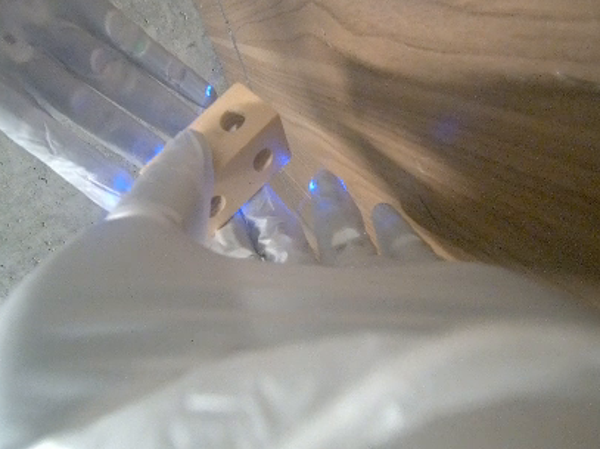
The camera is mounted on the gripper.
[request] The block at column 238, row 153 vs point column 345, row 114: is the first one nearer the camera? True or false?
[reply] true
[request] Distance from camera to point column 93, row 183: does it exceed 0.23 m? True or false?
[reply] false
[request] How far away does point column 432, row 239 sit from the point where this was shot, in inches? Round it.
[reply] about 8 in
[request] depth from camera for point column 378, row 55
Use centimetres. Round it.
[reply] about 16 cm
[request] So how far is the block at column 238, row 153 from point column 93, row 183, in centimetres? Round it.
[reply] about 9 cm
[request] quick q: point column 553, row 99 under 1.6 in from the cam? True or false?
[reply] false
